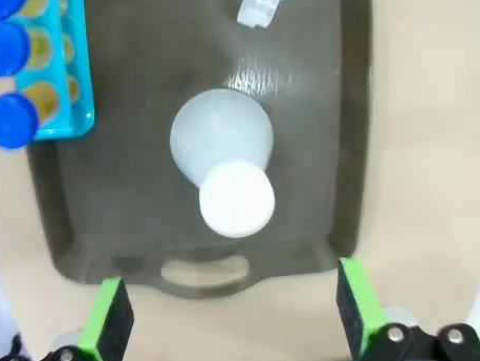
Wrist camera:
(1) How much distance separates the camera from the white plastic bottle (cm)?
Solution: 22.6 cm.
